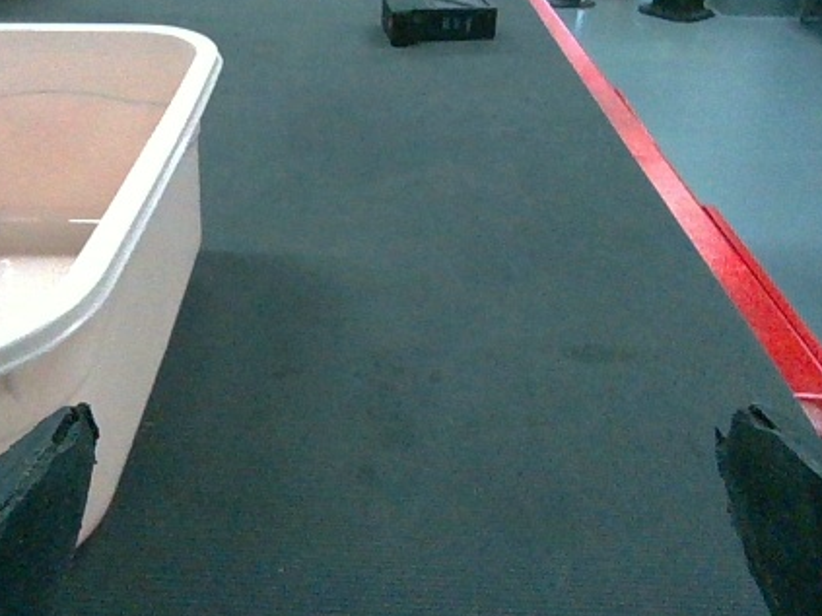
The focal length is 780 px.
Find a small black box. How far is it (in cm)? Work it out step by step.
Pixel: (428, 16)
Edge pixels: (381, 20), (494, 20)
Size in the image = 494 - 381 = 113 px
Actual size ≈ 14.5 cm
Depth = focal length · actual size / size in the image = 780 · 14.5 / 113 = 100.1 cm
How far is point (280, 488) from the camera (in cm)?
37.0
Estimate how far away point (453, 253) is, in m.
0.557
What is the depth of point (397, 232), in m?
0.582
